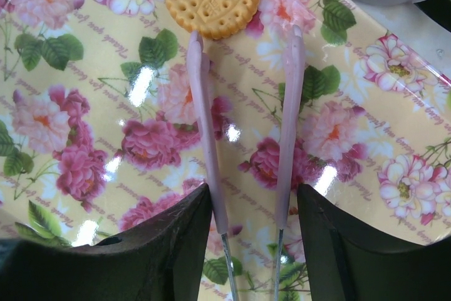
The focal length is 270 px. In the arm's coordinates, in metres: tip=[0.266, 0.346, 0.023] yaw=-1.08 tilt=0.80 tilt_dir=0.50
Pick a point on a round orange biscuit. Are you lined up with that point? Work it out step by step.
Round orange biscuit: at (214, 17)
Where the gripper would land if lowered straight down: (256, 188)
Offset right in the picture ≈ -0.021 m
Offset up in the picture ≈ 0.087 m
Picture right, in the arm's axes = (cos(yaw), sin(yaw)) = (cos(-1.08), sin(-1.08)) = (0.471, -0.882)
Picture up, in the arm's axes = (-sin(yaw), cos(yaw)) = (0.882, 0.471)
Move = offset right × picture right + offset up × picture up = -0.021 × (0.471, -0.882) + 0.087 × (0.882, 0.471) = (0.067, 0.059) m
Target = tip + move = (0.266, 0.346) + (0.067, 0.059) = (0.333, 0.405) m
Distance to move = √(0.067² + 0.059²) = 0.089 m
Lined up (within 0.02 m)? 0.089 ≥ 0.02, so no
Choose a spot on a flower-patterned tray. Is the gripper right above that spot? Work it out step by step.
Flower-patterned tray: at (408, 155)
Where the gripper would land if lowered straight down: (256, 188)
Offset right in the picture ≈ 0.085 m
Offset up in the picture ≈ 0.019 m
Picture right, in the arm's axes = (cos(yaw), sin(yaw)) = (cos(-1.08), sin(-1.08)) = (0.471, -0.882)
Picture up, in the arm's axes = (-sin(yaw), cos(yaw)) = (0.882, 0.471)
Move = offset right × picture right + offset up × picture up = 0.085 × (0.471, -0.882) + 0.019 × (0.882, 0.471) = (0.057, -0.066) m
Target = tip + move = (0.266, 0.346) + (0.057, -0.066) = (0.323, 0.280) m
Distance to move = √(0.057² + (-0.066)²) = 0.087 m
Lined up (within 0.02 m)? 0.087 ≥ 0.02, so no
